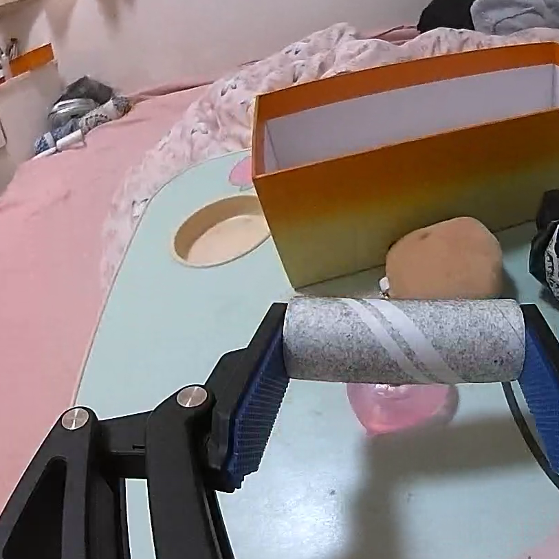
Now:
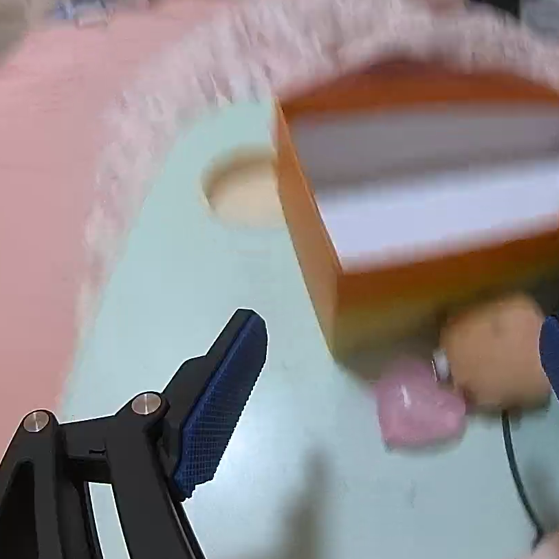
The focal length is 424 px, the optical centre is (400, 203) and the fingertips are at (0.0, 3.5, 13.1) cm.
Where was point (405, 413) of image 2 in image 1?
[383, 399]
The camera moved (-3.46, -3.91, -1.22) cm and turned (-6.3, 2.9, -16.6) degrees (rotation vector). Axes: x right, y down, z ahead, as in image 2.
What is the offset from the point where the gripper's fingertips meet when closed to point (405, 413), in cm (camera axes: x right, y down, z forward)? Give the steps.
In image 1: (383, 399)
Lens distortion: noticeable, but triangulation still works here
Corrected for the turn = (383, 399) rotated by (6.3, -2.9, 16.6) degrees = (316, 331)
Disparity in x = 316 − 405 = -89 px
Pixels from centre = 316 − 400 = -84 px
Depth = (focal length × move right − pixels from centre × move ahead) / disparity = (424 × (-3.46) − (-84) × (-1.22)) / (-89) = (-1467.04 − 102.48) / (-89) = -1569.52 / (-89) = 17.6 cm
Right of the camera ≈ 0.2 cm
Down from the camera ≈ 9.5 cm
From the fingertips = (right, down, depth) − fingertips = (0.2, 9.5, 17.6) − (0.0, 3.5, 13.1) = (0.2, 6.0, 4.5) cm
Between the fingers? no
